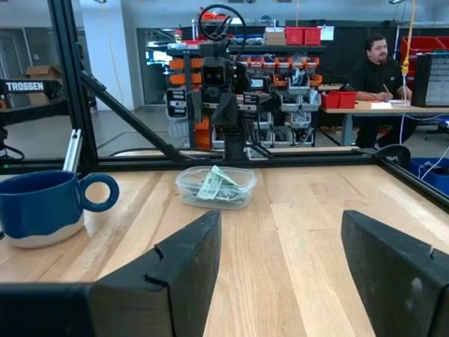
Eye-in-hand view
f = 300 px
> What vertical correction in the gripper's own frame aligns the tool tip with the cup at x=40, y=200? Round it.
Down 0.13 m.
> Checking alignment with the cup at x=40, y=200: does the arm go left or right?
Left.
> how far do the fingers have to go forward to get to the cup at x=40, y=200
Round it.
0.27 m.
